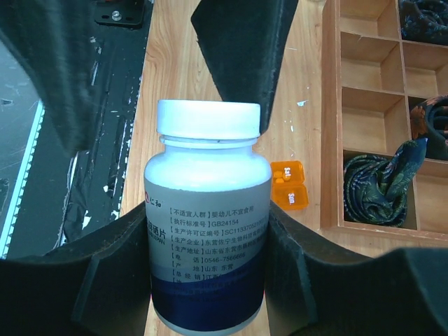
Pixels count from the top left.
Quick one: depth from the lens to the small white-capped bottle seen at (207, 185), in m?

~0.087 m

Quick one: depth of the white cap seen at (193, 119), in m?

~0.088 m

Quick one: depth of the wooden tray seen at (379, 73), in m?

~0.396 m

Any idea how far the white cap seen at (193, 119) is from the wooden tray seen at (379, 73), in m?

~0.409 m

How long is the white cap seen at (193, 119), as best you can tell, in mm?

~37 mm

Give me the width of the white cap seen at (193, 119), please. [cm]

~1.2 cm

